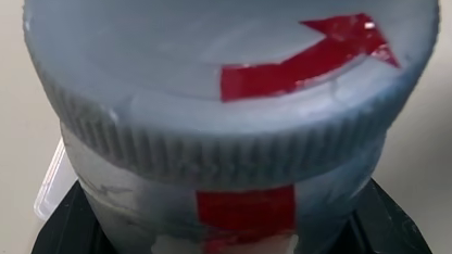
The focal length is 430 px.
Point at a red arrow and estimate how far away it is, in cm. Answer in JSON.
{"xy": [305, 64], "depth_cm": 5.1}
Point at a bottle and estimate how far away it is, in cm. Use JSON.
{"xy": [218, 236], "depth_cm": 6.5}
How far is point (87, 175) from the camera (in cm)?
6.8
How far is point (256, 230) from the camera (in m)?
0.065
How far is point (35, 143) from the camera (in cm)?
28.8
